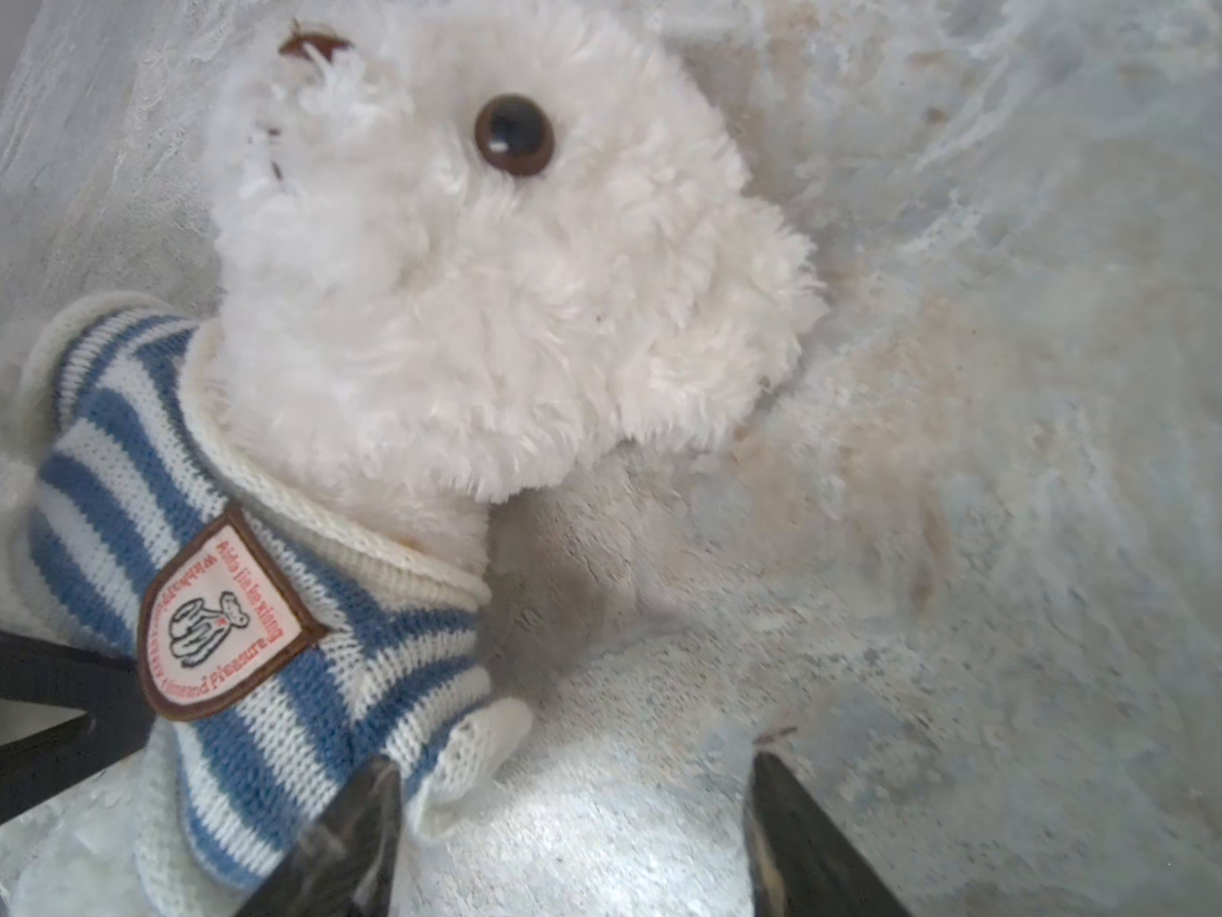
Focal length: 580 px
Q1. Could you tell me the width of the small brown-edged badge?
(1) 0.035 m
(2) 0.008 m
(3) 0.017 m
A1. 1

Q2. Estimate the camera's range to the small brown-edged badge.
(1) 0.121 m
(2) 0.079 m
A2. 1

